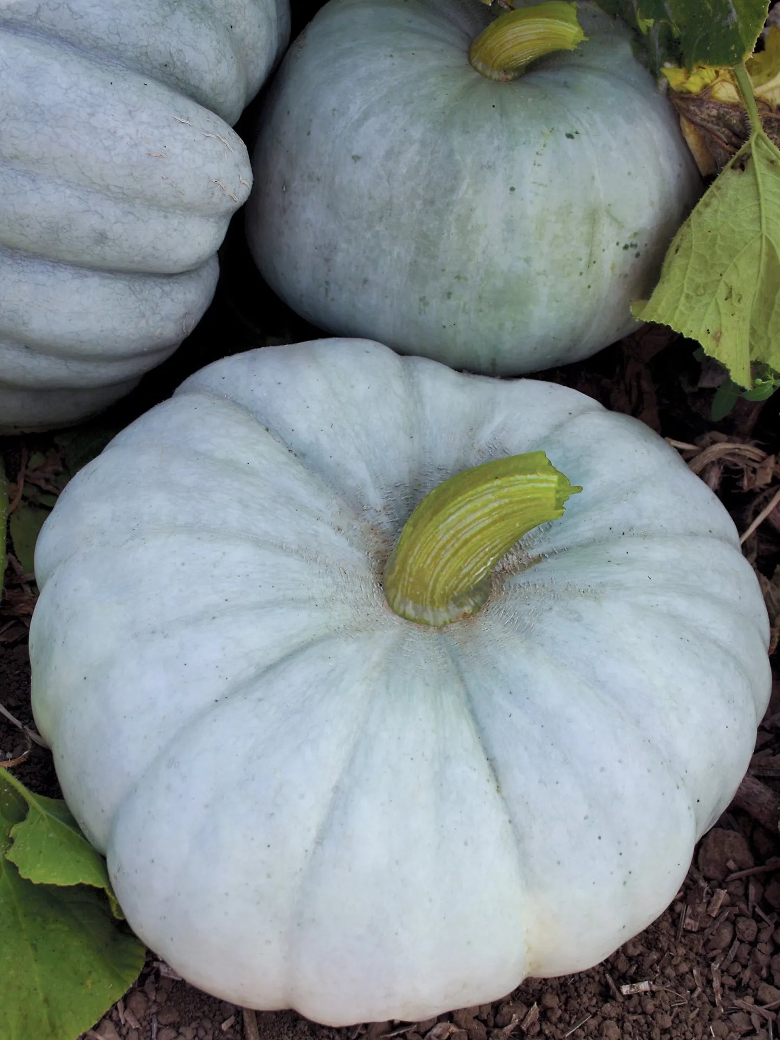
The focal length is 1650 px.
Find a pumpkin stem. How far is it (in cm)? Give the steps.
Position in the image: (469, 534)
Endpoints: (394, 609), (548, 459)
Apparent size = sqrt((548 - 394)^2 + (609 - 459)^2) = 215 px
Physical size ≈ 9.0 cm
Depth = focal length * physical size / apparent size = 1650 * 9.0 / 215 = 69.1 cm
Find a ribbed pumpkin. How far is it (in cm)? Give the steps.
Position in the image: (384, 709)
Endpoints: (30, 641), (758, 714)
Apparent size = sqrt((758 - 30)^2 + (714 - 641)^2) = 732 px
Physical size ≈ 30.2 cm
Depth = focal length * physical size / apparent size = 1650 * 30.2 / 732 = 68.1 cm
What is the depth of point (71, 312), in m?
0.747
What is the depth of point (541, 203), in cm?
78.4
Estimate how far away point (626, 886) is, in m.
0.678
